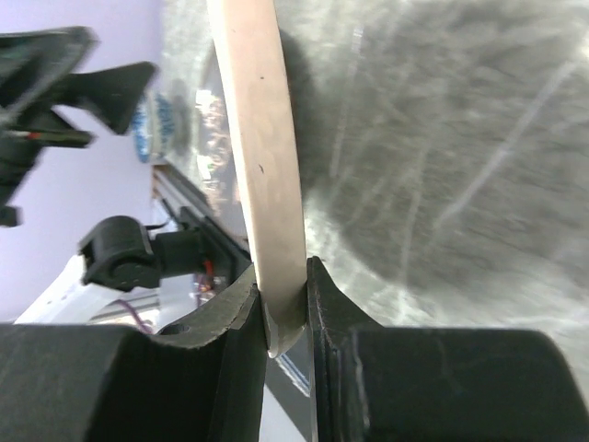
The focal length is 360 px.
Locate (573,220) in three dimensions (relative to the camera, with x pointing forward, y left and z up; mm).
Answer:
(154, -118, -1)

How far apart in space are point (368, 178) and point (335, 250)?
67 millimetres

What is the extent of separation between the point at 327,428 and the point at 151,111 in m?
0.536

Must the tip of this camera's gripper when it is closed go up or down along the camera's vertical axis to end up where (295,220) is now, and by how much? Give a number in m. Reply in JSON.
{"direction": "up", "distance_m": 0.018}

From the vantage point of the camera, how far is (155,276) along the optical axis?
17.79 inches

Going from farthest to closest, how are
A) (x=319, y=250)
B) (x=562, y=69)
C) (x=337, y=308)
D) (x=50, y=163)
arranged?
(x=50, y=163) > (x=319, y=250) > (x=562, y=69) > (x=337, y=308)

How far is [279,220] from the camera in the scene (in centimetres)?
9.6

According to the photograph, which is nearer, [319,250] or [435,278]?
[435,278]

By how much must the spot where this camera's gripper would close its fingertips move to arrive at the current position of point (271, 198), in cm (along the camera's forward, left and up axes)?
(-5.6, 0.2, 2.4)

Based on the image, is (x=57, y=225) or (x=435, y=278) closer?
(x=435, y=278)

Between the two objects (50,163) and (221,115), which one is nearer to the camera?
(221,115)

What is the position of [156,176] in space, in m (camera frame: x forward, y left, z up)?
(0.728, 0.292, 0.086)

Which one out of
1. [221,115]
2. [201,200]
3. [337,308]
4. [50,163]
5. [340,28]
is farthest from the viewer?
[50,163]

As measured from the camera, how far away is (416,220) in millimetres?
222

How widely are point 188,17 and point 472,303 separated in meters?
0.524

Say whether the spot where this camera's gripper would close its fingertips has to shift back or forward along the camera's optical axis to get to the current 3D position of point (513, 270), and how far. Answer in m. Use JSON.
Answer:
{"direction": "forward", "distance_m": 0.028}

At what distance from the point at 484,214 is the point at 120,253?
383mm

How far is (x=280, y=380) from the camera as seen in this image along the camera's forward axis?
0.371 meters

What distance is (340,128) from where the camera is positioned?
0.271 metres

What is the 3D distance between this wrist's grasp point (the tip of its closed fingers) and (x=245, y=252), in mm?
287

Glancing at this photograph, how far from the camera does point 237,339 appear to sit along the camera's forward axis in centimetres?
7.0

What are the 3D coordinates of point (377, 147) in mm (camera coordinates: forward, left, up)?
(242, -51, 48)

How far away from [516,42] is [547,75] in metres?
0.023

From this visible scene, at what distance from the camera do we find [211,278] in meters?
0.502

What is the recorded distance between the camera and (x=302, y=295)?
10.8 centimetres

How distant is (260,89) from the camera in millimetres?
85

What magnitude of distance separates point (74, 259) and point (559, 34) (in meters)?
0.509
